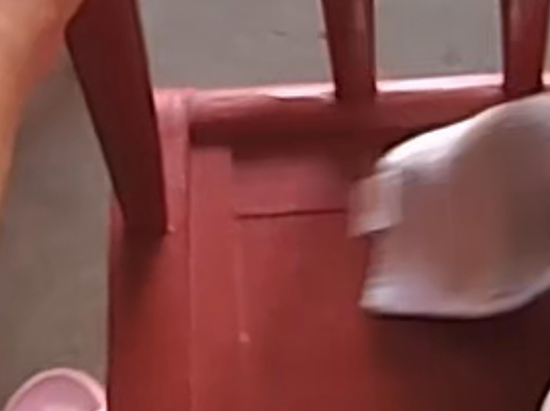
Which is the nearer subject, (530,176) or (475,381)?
(530,176)

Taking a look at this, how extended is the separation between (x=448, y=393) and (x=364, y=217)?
10.8cm

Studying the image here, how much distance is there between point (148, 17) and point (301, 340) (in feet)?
1.516

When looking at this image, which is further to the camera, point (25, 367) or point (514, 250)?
point (25, 367)

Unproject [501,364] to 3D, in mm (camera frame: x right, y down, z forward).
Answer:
(125, 88, 651)

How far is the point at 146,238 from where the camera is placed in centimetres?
64.3

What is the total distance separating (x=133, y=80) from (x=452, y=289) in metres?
0.199

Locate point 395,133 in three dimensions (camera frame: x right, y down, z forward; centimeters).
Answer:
(6.9, -4.1, 67.2)

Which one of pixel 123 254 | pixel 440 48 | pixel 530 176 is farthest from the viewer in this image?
pixel 440 48

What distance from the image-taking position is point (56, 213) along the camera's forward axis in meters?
1.049

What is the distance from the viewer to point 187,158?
67.3 cm

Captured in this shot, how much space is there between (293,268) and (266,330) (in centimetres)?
3.8

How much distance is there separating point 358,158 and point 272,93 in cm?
6.2

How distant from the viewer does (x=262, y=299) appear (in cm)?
66.1

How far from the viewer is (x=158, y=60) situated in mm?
1043

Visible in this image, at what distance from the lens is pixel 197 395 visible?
0.640 metres

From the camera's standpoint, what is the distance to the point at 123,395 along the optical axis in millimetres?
630

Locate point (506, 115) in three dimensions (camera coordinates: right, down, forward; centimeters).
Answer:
(11.3, -4.4, 57.2)

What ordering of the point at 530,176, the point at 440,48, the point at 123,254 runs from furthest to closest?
the point at 440,48 → the point at 123,254 → the point at 530,176

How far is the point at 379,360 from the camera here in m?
0.650

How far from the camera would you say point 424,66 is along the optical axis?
104.4cm
